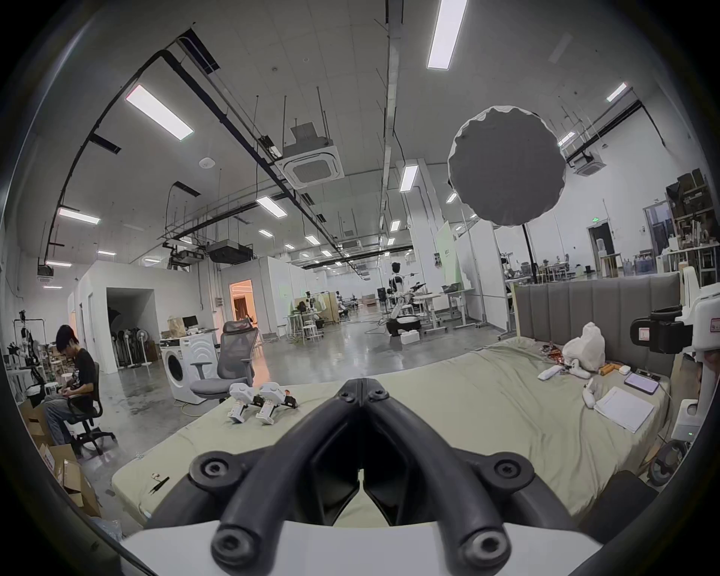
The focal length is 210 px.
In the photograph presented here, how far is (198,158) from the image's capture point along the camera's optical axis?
3.760 metres

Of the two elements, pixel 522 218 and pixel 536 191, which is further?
pixel 522 218

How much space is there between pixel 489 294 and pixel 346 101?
16.188ft

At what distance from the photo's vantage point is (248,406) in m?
0.961

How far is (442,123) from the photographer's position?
4.196 m

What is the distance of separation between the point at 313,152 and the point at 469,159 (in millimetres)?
2630

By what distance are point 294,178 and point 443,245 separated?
11.135ft

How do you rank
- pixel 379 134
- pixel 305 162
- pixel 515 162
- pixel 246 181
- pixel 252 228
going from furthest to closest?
pixel 252 228, pixel 246 181, pixel 379 134, pixel 305 162, pixel 515 162

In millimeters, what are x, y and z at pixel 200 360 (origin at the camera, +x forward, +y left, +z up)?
(2030, 1958, -884)

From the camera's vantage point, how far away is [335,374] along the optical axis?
9.262 ft

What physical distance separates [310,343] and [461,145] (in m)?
5.237

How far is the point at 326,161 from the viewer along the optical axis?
3.117 meters

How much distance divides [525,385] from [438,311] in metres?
4.969

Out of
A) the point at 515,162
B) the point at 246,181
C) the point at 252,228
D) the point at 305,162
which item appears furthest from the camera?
the point at 252,228

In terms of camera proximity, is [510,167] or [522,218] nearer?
[510,167]

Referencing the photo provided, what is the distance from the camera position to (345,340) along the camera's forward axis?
16.395 feet

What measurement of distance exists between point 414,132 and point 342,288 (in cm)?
561.3

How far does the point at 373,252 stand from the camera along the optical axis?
7594 mm

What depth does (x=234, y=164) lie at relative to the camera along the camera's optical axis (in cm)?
449.6

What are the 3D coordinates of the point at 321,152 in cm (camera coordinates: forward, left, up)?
(287.8, 61.1, 215.4)

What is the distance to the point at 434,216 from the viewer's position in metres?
6.109

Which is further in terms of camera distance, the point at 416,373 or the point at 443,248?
the point at 443,248

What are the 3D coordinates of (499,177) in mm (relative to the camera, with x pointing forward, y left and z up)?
(1050, -888, 710)
